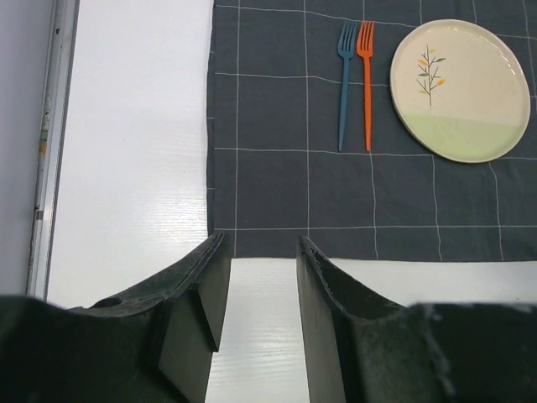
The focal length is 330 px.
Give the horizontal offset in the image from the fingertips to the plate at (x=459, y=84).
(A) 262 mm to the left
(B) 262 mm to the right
B
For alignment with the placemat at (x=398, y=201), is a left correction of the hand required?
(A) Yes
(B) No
B
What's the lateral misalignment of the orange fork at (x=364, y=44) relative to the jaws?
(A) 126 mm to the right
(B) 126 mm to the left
A
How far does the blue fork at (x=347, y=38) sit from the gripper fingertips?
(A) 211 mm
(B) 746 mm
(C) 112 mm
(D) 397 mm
D
